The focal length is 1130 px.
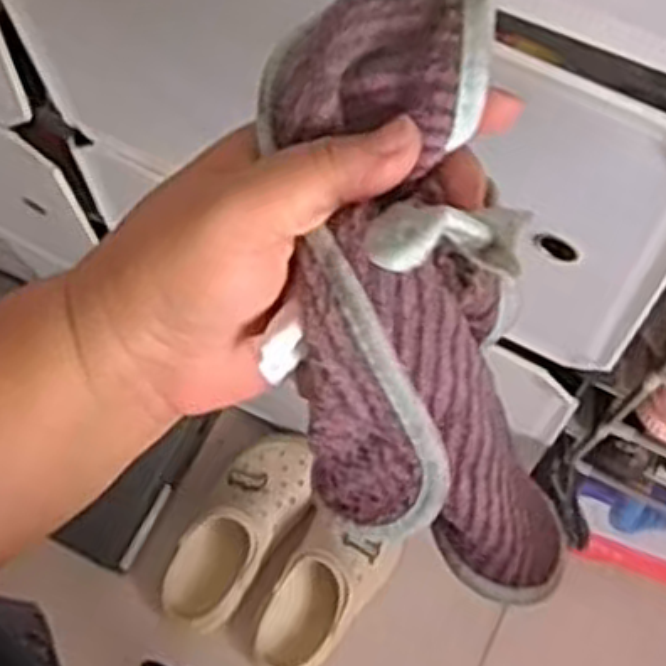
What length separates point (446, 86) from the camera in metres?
0.295

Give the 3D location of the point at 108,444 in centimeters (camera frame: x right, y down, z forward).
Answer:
(-6.4, 3.2, 33.0)

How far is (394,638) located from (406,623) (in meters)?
0.021

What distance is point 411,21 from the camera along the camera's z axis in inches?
11.81

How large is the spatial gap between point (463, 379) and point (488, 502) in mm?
56

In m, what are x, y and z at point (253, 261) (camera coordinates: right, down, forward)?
(-0.021, -0.019, 0.299)

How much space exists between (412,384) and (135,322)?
0.078m

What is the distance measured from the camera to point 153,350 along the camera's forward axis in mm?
313

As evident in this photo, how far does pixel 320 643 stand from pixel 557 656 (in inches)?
10.19

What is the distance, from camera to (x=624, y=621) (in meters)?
1.221

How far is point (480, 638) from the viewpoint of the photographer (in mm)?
1294

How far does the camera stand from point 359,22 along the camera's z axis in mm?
299

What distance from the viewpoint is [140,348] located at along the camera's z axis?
0.313 meters

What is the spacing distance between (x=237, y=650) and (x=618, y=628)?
1.349 feet

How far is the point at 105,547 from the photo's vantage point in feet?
4.040

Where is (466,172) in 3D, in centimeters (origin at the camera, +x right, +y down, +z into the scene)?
(3.8, -4.5, 31.4)

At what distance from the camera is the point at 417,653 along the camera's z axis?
51.67 inches
